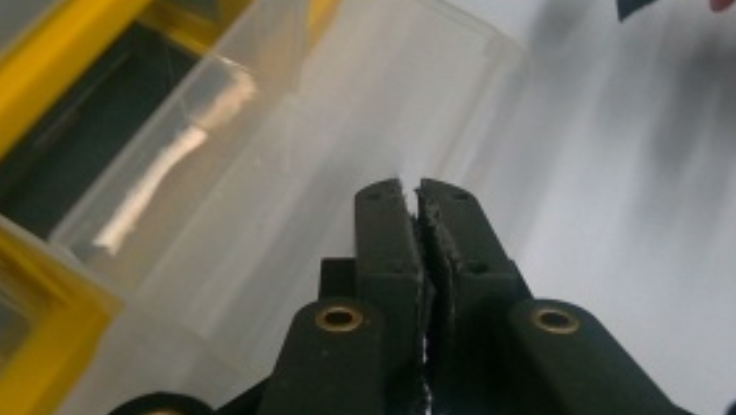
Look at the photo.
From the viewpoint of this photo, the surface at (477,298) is 3.1 inches away.
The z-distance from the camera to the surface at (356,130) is 10.7 inches.
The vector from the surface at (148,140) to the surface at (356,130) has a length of 5.6 inches.
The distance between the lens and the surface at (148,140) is 5.6 inches.
